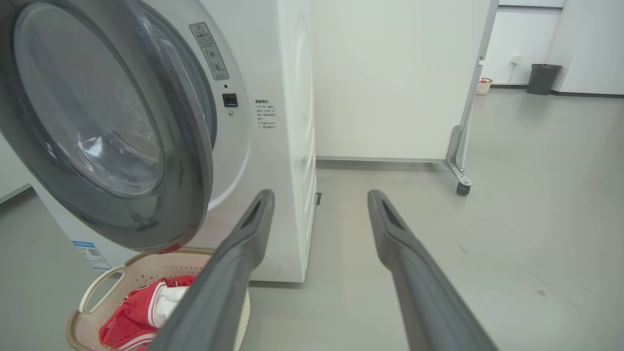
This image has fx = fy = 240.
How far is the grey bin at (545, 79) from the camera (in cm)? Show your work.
True size ≈ 25.0 cm
Edges: (530, 76), (554, 81)
Size in the image = √((554 − 530)² + (81 − 76)²) = 25 px
Distance from the camera = focal length × true size / size in the image = 240 × 25.0 / 25 = 240.0 cm
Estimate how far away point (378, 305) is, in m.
0.57
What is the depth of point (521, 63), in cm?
273.8
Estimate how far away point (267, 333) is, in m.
0.53
